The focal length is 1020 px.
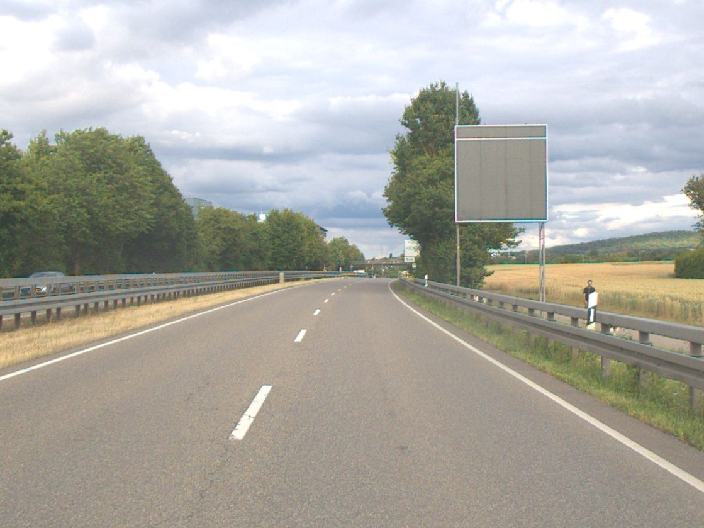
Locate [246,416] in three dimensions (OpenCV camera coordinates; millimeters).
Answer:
(-1069, 1480, 10369)

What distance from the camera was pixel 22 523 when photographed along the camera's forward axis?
599 centimetres

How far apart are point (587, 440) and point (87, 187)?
65316 millimetres

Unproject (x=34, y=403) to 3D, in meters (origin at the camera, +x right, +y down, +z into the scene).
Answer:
(-3.51, 1.46, 11.27)

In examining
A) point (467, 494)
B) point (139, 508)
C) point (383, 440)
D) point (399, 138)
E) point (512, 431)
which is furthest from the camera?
point (399, 138)

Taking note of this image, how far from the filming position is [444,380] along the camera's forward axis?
14.0m

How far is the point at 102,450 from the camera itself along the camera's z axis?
845 centimetres

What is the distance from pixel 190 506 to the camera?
6491 mm

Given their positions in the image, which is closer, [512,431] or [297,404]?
[512,431]

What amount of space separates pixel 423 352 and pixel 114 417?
9109mm

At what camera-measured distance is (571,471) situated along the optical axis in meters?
7.72

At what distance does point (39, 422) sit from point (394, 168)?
217 feet

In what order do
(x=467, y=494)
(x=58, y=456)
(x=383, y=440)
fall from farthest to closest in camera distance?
1. (x=383, y=440)
2. (x=58, y=456)
3. (x=467, y=494)

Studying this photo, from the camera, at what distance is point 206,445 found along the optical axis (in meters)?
8.66

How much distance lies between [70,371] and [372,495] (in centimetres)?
871

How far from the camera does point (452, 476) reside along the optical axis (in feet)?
24.3

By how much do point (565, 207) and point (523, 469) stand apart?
32.4 meters

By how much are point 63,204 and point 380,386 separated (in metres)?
59.4

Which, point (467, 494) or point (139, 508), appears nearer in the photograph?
point (139, 508)

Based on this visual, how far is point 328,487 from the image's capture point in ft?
23.1

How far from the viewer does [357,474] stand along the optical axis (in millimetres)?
7494

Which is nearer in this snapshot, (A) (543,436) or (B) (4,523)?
(B) (4,523)

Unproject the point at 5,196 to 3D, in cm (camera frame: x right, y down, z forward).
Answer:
(-1996, -374, 5885)
